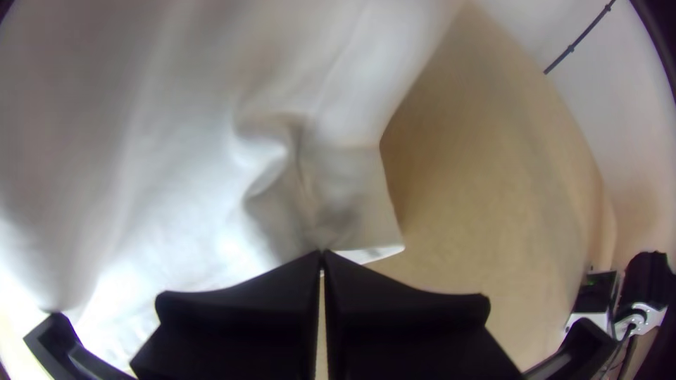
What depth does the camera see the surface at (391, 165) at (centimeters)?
Depth: 15.5 cm.

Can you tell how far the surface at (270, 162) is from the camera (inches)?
The camera is 5.9 in from the surface at (270, 162).

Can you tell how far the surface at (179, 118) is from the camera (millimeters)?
Maybe 157 mm.

